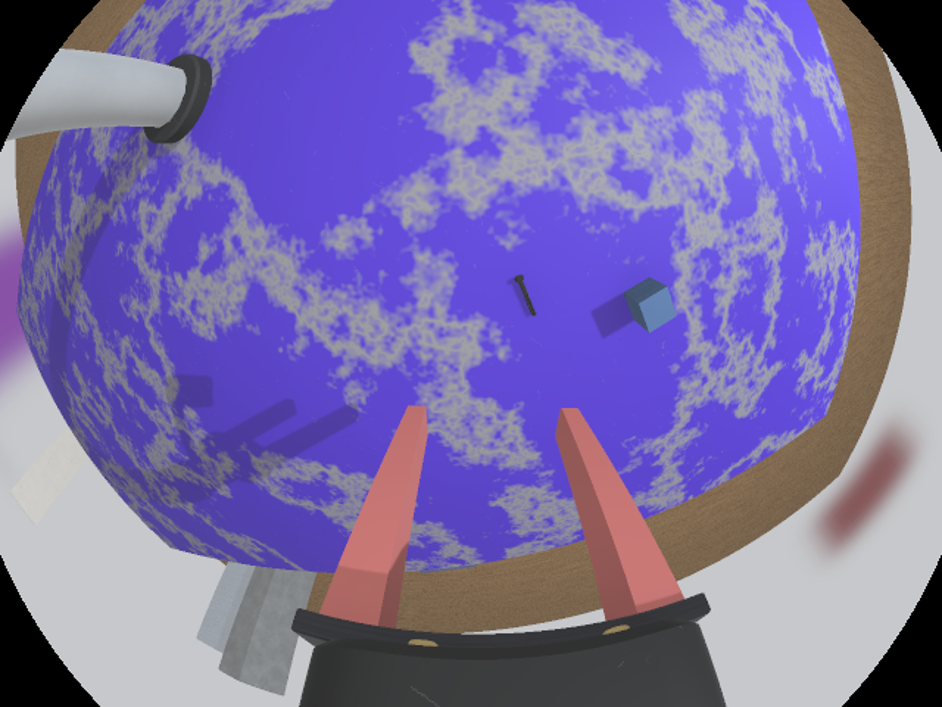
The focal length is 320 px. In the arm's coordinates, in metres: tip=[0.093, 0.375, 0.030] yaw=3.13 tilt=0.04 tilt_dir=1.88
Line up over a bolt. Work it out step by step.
Bolt: at (526, 293)
Where the gripper would land: (482, 317)
Error right in the picture ≈ 0.032 m
Error up in the picture ≈ 0.021 m
Picture right, in the arm's axes = (cos(yaw), sin(yaw)) = (cos(3.13), sin(3.13)) = (-1.000, 0.012)
Picture up, in the arm's axes = (-sin(yaw), cos(yaw)) = (-0.012, -1.000)
Move = error right * picture right + error up * picture up = 0.032 * (-1.000, 0.012) + 0.021 * (-0.012, -1.000) = (-0.032, -0.021) m
Goal = tip + move = (0.093, 0.375) + (-0.032, -0.021) = (0.061, 0.354) m
Length of the move = sqrt((-0.032)^2 + (-0.021)^2) = 0.038 m
Lined up before the move (within 0.02 m)? 0.038 >= 0.02, so no
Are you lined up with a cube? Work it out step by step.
Cube: at (649, 304)
Where the gripper would land: (482, 317)
Error right in the picture ≈ 0.123 m
Error up in the picture ≈ 0.026 m
Picture right, in the arm's axes = (cos(yaw), sin(yaw)) = (cos(3.13), sin(3.13)) = (-1.000, 0.012)
Picture up, in the arm's axes = (-sin(yaw), cos(yaw)) = (-0.012, -1.000)
Move = error right * picture right + error up * picture up = 0.123 * (-1.000, 0.012) + 0.026 * (-0.012, -1.000) = (-0.123, -0.025) m
Goal = tip + move = (0.093, 0.375) + (-0.123, -0.025) = (-0.030, 0.350) m
Length of the move = sqrt((-0.123)^2 + (-0.025)^2) = 0.126 m
Lined up (within 0.02 m)? 0.126 >= 0.02, so no
